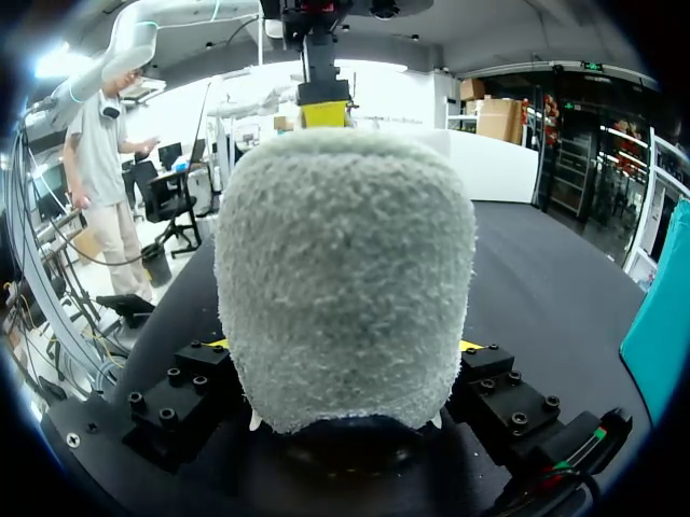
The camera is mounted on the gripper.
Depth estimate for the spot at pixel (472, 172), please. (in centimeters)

39.4 centimeters

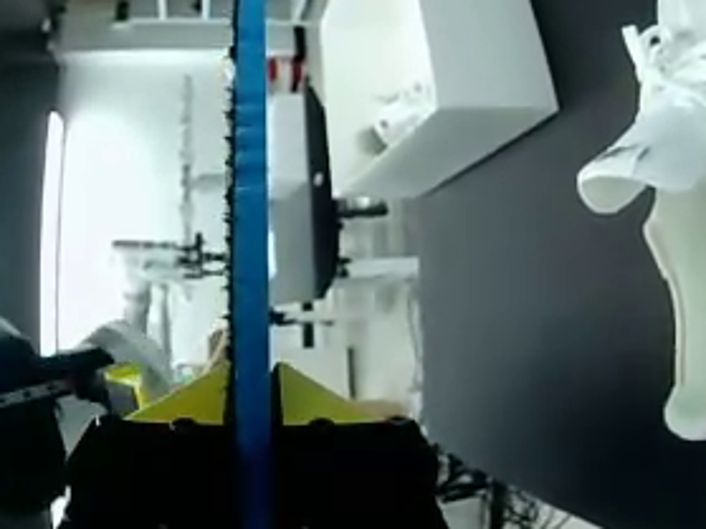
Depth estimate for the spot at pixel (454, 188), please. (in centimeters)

73.1 centimeters

